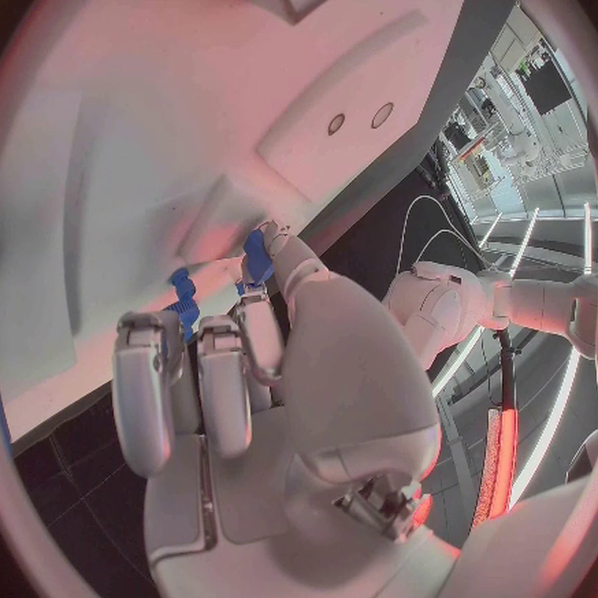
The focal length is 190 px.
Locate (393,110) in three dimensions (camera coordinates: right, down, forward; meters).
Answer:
(0.072, -0.116, 0.101)

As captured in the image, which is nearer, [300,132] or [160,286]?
[300,132]

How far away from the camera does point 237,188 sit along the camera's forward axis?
86 mm

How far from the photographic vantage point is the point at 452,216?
495 mm

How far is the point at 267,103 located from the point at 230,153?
0.080ft

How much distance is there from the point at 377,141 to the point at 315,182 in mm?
72

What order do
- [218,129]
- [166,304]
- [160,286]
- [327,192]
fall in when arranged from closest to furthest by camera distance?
[218,129]
[160,286]
[166,304]
[327,192]

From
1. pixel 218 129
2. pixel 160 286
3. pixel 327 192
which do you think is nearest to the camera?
pixel 218 129

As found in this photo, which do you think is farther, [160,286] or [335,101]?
[160,286]

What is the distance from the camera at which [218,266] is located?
155 mm

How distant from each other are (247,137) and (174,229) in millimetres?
52

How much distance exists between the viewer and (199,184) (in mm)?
71

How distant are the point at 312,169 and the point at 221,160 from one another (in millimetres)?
67

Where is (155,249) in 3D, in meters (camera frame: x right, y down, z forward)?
(-0.076, -0.020, 0.079)

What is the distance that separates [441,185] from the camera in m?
0.479

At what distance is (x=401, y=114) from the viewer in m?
0.115

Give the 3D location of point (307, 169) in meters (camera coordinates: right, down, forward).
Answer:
(0.005, -0.069, 0.110)

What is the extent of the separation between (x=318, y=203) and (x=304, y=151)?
0.101 m

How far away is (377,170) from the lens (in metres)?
0.241

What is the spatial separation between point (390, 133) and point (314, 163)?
0.334ft

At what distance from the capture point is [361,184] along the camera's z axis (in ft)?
0.816

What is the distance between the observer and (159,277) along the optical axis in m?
0.098

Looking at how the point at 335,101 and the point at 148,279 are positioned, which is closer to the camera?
the point at 335,101
